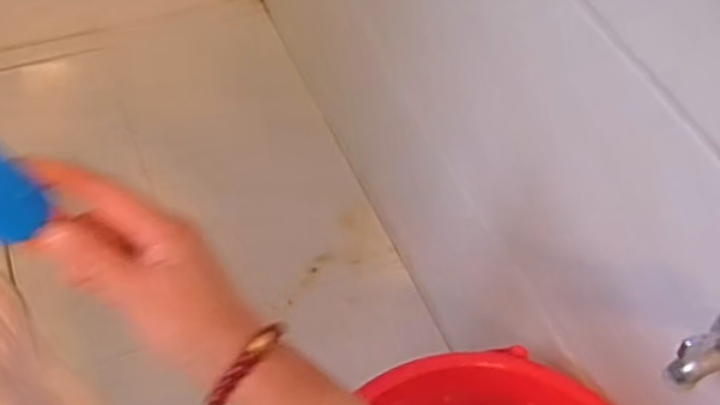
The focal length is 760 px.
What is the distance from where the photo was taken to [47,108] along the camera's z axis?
1.570m

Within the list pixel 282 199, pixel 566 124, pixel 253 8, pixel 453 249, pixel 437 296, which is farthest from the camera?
pixel 282 199

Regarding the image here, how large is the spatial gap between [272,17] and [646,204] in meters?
1.023

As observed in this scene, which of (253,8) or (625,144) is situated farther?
(253,8)

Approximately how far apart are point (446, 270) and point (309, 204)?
2.177 ft

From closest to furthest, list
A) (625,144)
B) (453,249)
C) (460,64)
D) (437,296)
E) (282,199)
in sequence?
(625,144)
(460,64)
(453,249)
(437,296)
(282,199)

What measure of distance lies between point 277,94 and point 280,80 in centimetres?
3.1

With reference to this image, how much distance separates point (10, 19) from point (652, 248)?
1.330 metres

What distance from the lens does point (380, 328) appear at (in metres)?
1.063

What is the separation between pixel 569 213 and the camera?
0.686m

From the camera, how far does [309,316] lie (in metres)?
1.092

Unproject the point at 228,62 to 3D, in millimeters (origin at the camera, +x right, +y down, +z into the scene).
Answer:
(-265, -281, 1544)

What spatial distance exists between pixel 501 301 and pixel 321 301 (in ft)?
1.086

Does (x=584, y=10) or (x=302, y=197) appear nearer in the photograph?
(x=584, y=10)

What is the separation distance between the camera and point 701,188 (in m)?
0.509

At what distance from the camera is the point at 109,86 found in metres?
1.570

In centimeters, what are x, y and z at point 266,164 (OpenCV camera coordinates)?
(-19.8, -8.0, 161.5)

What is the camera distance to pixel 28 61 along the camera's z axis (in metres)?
1.530

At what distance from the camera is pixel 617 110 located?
0.590 m

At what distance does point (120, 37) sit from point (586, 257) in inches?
45.58

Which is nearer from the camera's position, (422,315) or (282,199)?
(422,315)

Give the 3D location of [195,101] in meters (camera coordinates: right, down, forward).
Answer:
(-0.340, -0.209, 1.587)

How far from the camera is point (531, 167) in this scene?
732 mm
